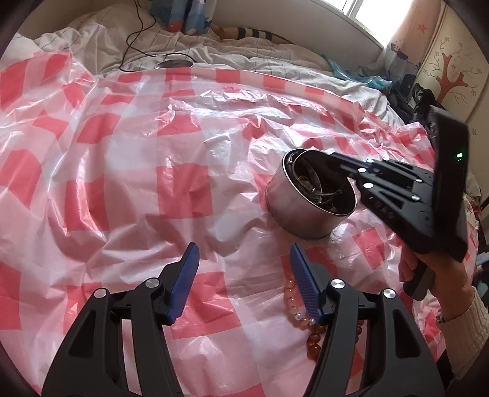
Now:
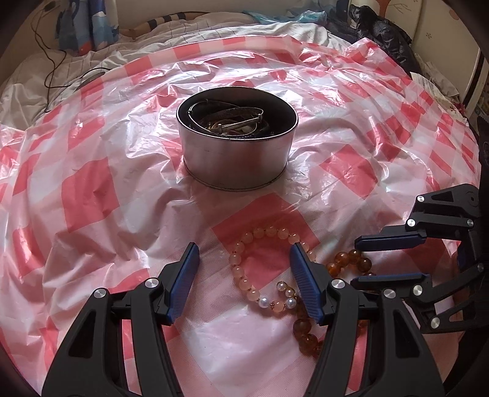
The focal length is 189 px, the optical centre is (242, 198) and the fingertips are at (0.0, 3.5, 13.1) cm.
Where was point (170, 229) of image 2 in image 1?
[250, 248]
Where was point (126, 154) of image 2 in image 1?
[226, 173]
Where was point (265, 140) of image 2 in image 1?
[332, 215]
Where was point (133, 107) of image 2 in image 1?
[231, 125]
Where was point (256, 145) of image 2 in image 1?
[325, 215]
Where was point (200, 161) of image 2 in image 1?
[284, 205]
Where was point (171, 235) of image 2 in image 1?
[250, 252]
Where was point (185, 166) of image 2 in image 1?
[267, 202]
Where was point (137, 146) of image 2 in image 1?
[235, 169]
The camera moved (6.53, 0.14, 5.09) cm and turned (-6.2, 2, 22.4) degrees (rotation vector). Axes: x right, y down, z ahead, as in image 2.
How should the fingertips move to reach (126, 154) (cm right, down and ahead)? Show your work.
In image 1: (226, 173)
Lens distortion: too large to triangulate
Estimated depth ≈ 14.3 cm
Right of the camera ≈ -10.5 cm
Down from the camera ≈ -4.0 cm
From the fingertips = (right, down, depth) - fingertips = (-10.5, -4.0, 14.3) - (0.0, 3.5, 13.1) = (-10.5, -7.5, 1.2) cm
If I closed now, would that point be between the fingertips? no
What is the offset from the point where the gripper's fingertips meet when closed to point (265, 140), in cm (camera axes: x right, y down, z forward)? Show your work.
In image 1: (332, 215)
Lens distortion: too large to triangulate
Estimated depth ≈ 11.3 cm
Right of the camera = (x - centre x) · depth / focal length = (265 - 242) · 11.3 / 189 = 1.4 cm
Down from the camera = (y - centre y) · depth / focal length = (140 - 198) · 11.3 / 189 = -3.5 cm
From the fingertips = (right, down, depth) - fingertips = (1.4, -3.5, 11.3) - (0.0, 3.5, 13.1) = (1.4, -7.0, -1.8) cm
If I closed now, would that point be between the fingertips? no
